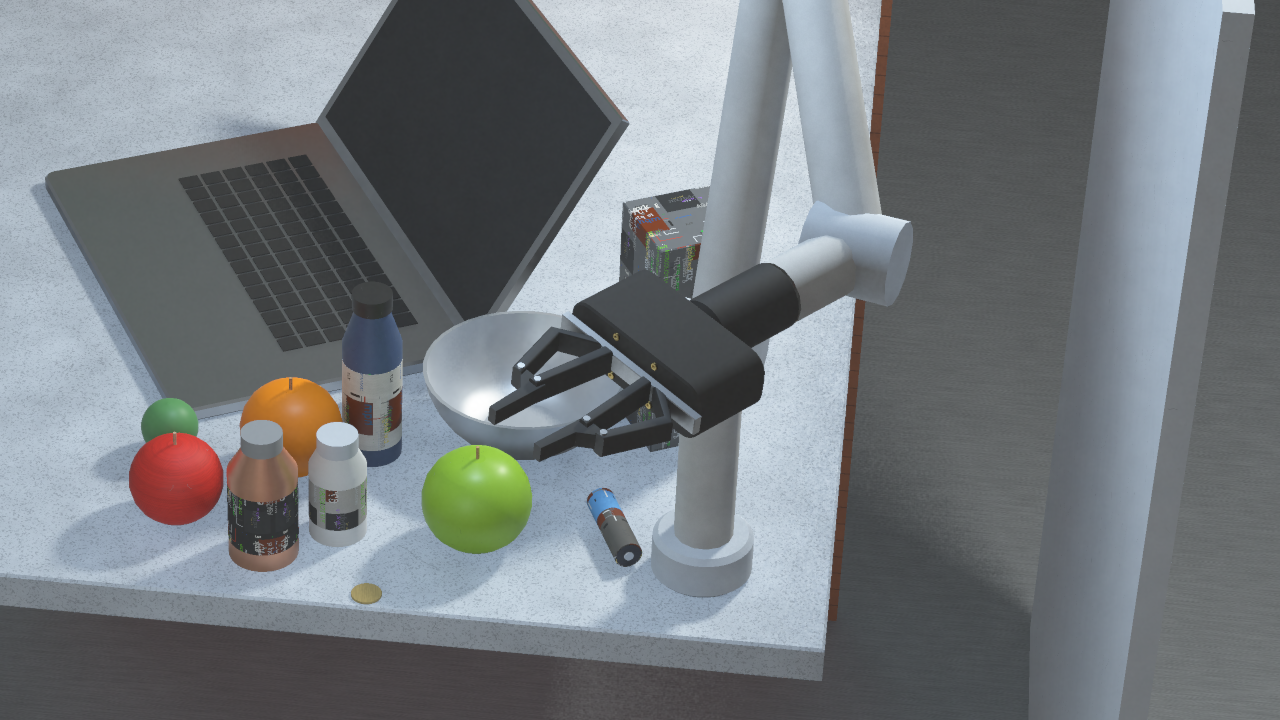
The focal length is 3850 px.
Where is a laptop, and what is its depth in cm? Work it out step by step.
Location: (349, 204)
Edge pixels: (124, 328), (601, 88)
Size in pixels = sqrt((601 - 124)^2 + (328 - 88)^2) = 534 px
Physical size ≈ 41.7 cm
Depth = focal length * physical size / size in pixels = 3850 * 41.7 / 534 = 300.6 cm
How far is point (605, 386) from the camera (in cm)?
292.0
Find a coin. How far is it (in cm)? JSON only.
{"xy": [366, 593], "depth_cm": 274.9}
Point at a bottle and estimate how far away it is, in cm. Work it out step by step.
Location: (373, 374)
Edge pixels: (342, 374), (401, 374)
Size in pixels = 401 - 342 = 59 px
Physical size ≈ 4.3 cm
Depth = focal length * physical size / size in pixels = 3850 * 4.3 / 59 = 280.6 cm
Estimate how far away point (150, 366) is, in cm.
295.2
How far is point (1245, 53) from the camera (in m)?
2.403
